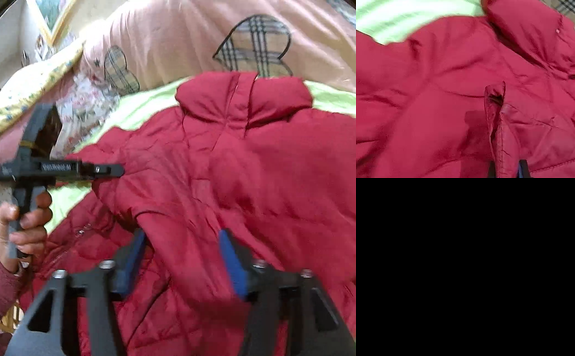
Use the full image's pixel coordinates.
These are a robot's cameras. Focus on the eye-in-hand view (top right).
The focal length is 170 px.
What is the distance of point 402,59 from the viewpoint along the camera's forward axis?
16.5 centimetres

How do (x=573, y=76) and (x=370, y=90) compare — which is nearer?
(x=370, y=90)

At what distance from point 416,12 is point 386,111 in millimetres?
156

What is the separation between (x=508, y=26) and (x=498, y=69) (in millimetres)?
72

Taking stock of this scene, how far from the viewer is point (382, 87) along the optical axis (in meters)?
0.15

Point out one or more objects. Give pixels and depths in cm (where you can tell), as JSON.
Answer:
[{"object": "red quilted jacket", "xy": [449, 86]}, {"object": "lime-green sheet", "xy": [388, 0], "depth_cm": 23.0}]

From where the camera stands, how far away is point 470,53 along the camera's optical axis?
0.18m

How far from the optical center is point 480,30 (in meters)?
0.20

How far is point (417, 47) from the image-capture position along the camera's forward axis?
17.7 centimetres

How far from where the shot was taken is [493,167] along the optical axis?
9.4cm

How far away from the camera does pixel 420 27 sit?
217mm

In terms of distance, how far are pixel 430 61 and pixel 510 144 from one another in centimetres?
11.0

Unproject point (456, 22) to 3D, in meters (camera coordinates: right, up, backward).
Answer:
(-0.014, 0.080, -0.202)

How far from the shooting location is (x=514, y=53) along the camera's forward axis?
8.31 inches

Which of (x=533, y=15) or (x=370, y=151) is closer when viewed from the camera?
(x=370, y=151)

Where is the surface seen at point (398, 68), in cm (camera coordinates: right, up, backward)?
(-6.5, 2.2, -15.9)

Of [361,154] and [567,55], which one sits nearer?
[361,154]

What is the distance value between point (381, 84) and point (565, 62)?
0.23 meters
